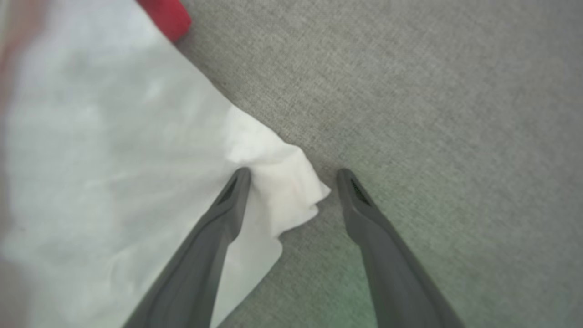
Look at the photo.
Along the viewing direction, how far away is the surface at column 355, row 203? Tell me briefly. It's roughly 82 mm from the lens.
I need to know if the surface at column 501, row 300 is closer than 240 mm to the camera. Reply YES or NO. YES
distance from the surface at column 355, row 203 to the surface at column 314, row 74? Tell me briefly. About 53 mm, straight-line.
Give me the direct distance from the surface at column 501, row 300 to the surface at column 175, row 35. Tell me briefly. 189 mm or so.
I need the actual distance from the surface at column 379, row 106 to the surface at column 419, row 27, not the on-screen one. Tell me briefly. About 40 mm apart.
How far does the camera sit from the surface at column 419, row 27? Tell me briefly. I'd say 94 mm.
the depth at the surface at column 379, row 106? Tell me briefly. Looks like 92 mm.
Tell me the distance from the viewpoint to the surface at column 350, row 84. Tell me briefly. That's 91 mm.
